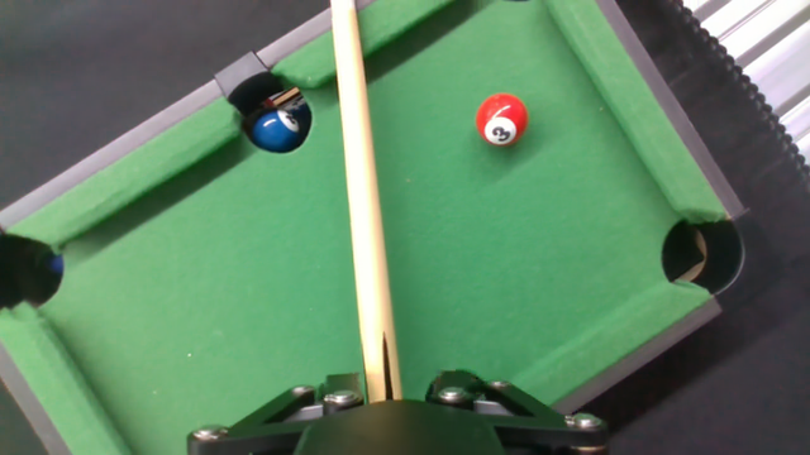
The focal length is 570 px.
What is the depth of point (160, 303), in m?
0.28
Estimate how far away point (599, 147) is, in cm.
29.5
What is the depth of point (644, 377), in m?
0.35
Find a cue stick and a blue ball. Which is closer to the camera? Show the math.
Cue stick: pixel (377, 339), depth: about 25.7 cm
Blue ball: pixel (276, 128), depth: about 29.2 cm
Depths: 25.7 < 29.2
Closer to the camera: cue stick
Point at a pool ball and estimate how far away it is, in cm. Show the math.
Position in the image: (501, 119)
Opposite edges: (476, 120), (527, 120)
Apparent size = 527 - 476 = 51 px
True size: about 2.4 cm
Depth = focal length * true size / apparent size = 570 * 2.4 / 51 = 26.8 cm
